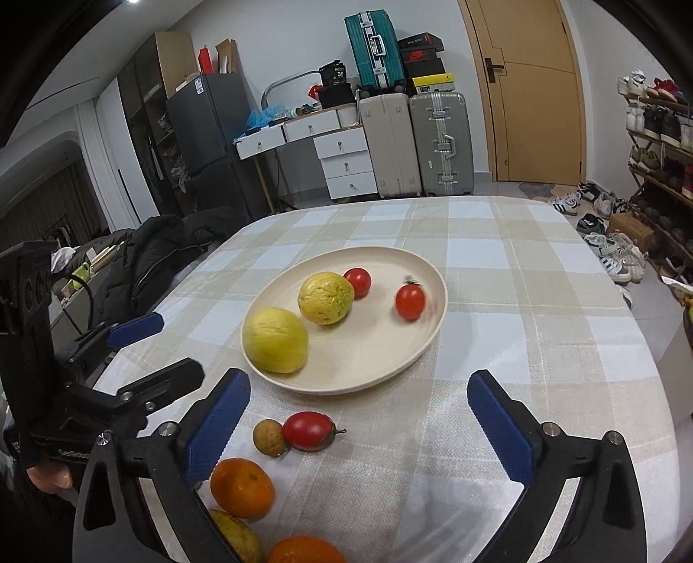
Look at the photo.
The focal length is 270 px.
- viewer distance to the small brown fruit at (270, 438): 16 cm
- the orange at (243, 487) observed depth: 12 cm
- the loose tomato at (309, 431) depth: 16 cm
- depth of the surface at (488, 293): 25 cm
